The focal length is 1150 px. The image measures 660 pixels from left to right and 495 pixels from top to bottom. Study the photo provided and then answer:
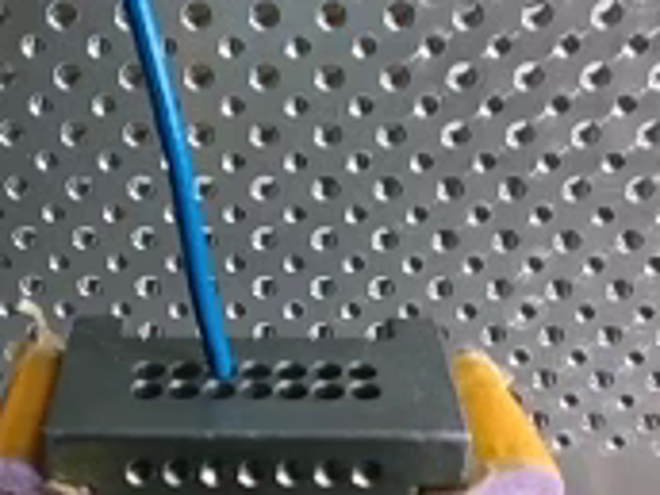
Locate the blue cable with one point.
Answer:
(143, 47)

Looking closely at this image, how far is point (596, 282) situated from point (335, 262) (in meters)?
0.086

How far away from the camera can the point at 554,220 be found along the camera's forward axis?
374 millimetres

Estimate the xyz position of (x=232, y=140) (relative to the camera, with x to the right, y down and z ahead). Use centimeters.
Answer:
(-3.0, -3.3, 35.2)

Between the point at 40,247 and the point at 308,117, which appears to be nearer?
the point at 308,117

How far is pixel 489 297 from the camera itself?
39.0cm

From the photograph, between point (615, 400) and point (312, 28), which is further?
point (615, 400)

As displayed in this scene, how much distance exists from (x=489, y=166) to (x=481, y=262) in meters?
0.035

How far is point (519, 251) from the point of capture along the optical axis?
380 mm

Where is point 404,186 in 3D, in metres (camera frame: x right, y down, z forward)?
(0.023, -0.019, 0.364)

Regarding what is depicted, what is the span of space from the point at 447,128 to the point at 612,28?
0.180 ft

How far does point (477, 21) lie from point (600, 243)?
0.089 m

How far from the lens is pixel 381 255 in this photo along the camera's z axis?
37.8cm

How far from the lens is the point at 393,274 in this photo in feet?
1.257

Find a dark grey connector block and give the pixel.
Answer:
[247, 408]

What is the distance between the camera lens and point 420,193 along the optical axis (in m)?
0.366

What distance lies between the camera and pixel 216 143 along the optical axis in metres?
0.353

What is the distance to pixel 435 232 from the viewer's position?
37.4 centimetres
